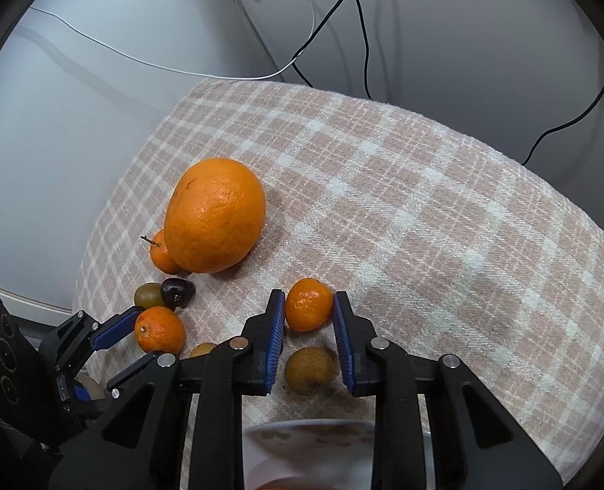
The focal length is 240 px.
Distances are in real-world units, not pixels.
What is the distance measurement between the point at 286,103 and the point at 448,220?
171 mm

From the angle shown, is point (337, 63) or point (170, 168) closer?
point (170, 168)

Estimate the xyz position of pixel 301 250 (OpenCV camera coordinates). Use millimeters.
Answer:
(0, 3, 149)

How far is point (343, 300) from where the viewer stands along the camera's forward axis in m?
0.110

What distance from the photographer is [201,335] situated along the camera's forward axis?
0.511 feet

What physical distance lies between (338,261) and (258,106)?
0.176 metres

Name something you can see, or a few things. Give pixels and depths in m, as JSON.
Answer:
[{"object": "brownish fruit", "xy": [310, 370], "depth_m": 0.106}, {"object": "small mandarin", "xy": [309, 304], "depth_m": 0.116}]

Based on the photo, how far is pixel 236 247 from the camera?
5.06 inches

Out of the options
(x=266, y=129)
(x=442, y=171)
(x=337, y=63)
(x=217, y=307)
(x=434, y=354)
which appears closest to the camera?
(x=434, y=354)

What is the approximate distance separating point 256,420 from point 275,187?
0.537ft

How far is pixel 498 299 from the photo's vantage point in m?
0.099

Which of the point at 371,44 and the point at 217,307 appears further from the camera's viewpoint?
the point at 371,44

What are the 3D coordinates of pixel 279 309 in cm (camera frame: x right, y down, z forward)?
(-1.0, 2.9, 10.4)

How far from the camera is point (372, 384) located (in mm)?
65

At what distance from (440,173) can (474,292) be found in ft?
0.254

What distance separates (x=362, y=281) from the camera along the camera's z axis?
0.131m

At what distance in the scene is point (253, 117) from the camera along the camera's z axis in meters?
0.205

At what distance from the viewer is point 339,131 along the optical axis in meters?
0.166
